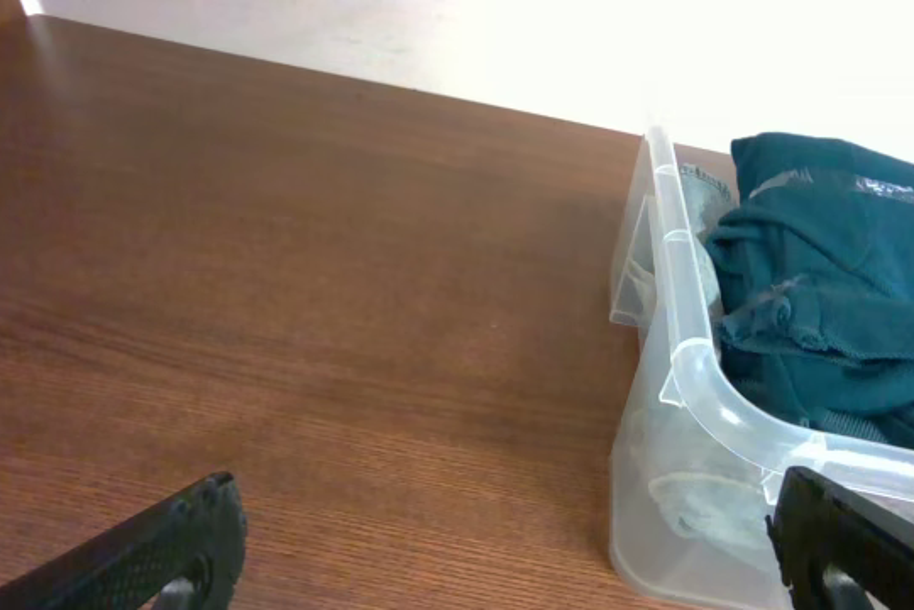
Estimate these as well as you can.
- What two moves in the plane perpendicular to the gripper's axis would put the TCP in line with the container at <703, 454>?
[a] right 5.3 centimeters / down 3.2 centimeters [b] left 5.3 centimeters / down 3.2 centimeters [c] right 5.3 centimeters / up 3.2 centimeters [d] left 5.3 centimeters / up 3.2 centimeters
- [a] right 5.3 centimeters / down 3.2 centimeters
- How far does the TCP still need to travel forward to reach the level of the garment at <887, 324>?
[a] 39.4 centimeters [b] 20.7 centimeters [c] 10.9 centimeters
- [c] 10.9 centimeters
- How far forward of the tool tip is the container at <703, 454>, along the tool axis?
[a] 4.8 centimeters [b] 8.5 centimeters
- [a] 4.8 centimeters
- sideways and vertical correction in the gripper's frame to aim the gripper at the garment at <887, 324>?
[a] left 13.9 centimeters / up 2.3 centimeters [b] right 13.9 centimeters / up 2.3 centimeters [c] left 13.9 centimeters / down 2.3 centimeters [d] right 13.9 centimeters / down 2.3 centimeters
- [d] right 13.9 centimeters / down 2.3 centimeters
